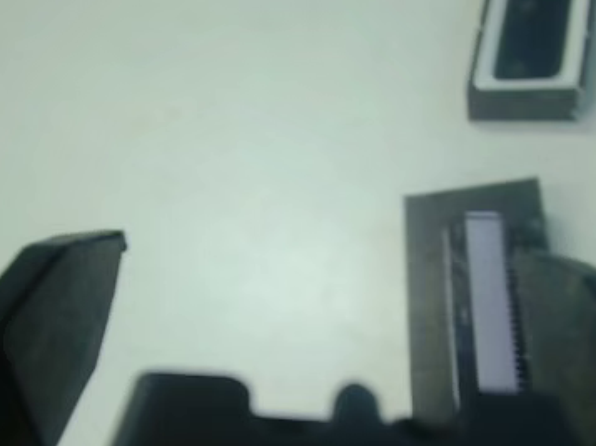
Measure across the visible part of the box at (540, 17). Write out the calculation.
True size ≈ 5.0 cm
Opposite edges: (484, 11), (590, 23)
Size in the image = √((590 - 484)² + (23 - 11)²) = 107 px
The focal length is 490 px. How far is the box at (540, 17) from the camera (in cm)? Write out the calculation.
Depth = focal length · true size / size in the image = 490 · 5.0 / 107 = 22.9 cm
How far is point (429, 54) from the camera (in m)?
0.271
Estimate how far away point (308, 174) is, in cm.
27.0
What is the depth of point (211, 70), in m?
0.326
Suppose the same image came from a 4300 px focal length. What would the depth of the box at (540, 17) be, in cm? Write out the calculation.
Depth = focal length · true size / size in the image = 4300 · 5.0 / 107 = 200.9 cm
